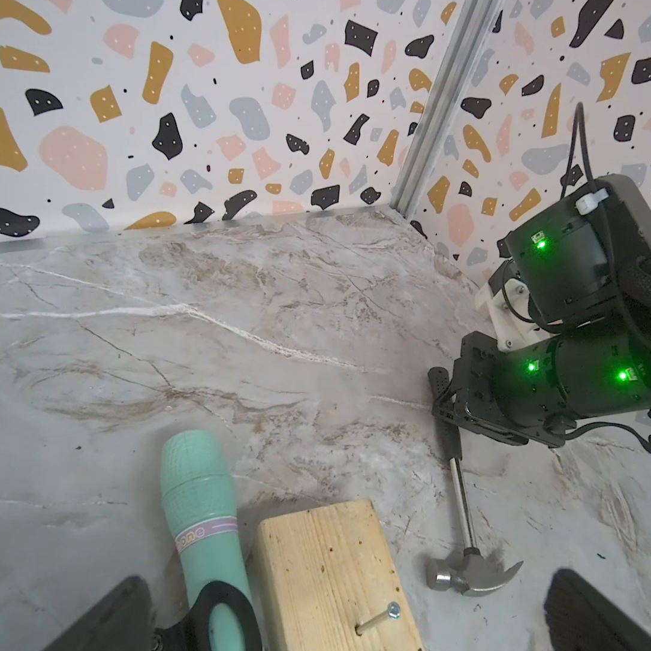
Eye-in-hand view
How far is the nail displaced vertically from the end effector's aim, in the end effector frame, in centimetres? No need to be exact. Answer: 13 cm down
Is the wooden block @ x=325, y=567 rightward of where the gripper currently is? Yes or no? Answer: no
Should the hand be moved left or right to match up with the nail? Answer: right
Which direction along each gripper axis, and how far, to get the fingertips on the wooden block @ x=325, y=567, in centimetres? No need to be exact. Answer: 1 cm left, 13 cm down, 10 cm forward
